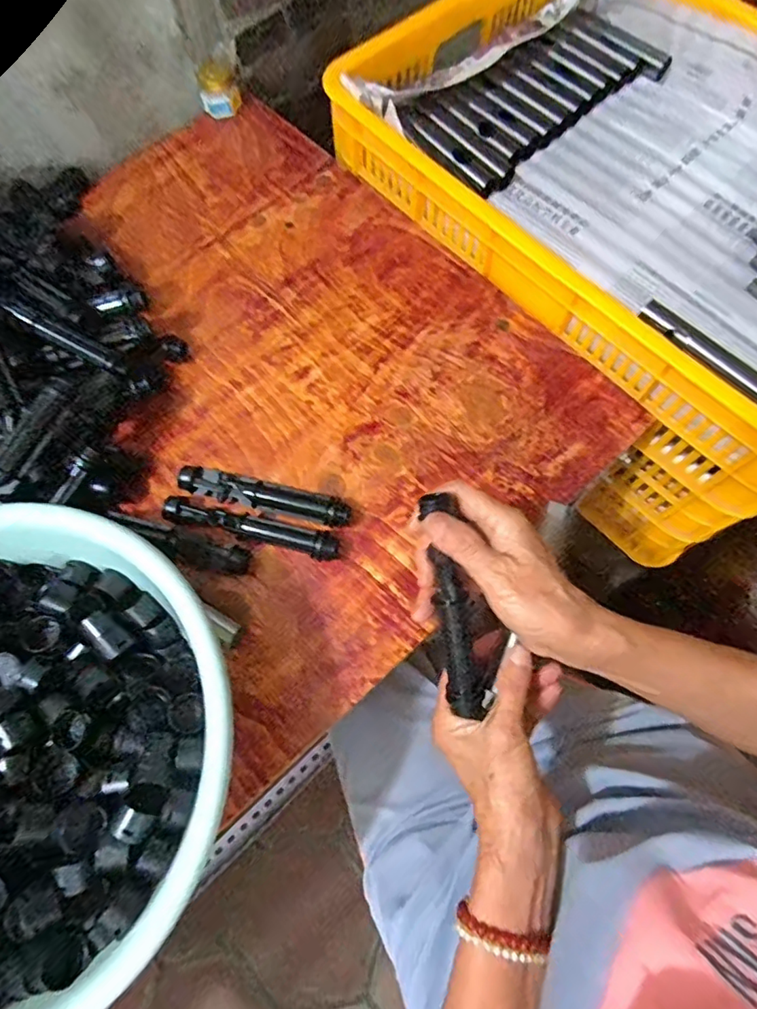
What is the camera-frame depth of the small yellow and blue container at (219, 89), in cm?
62.9
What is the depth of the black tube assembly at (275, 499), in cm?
45.0
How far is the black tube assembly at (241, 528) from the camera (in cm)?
44.4
